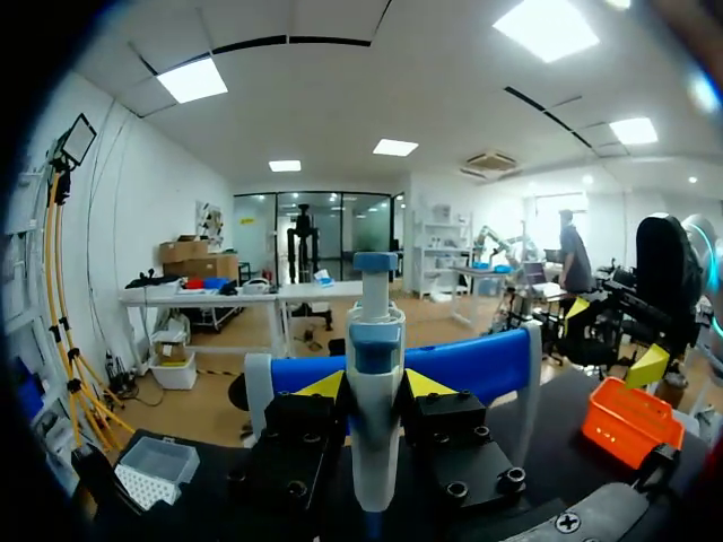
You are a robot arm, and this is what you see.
Which one is farther, camera-wise: the point at x=450, y=151 or the point at x=522, y=247?
a. the point at x=522, y=247 b. the point at x=450, y=151
b

Which one is farther, camera-wise: the point at x=476, y=318 or the point at x=434, y=202?
a. the point at x=434, y=202 b. the point at x=476, y=318
a

Which one is farther, camera-wise: the point at x=269, y=124 or the point at x=468, y=252?
a. the point at x=468, y=252 b. the point at x=269, y=124
a

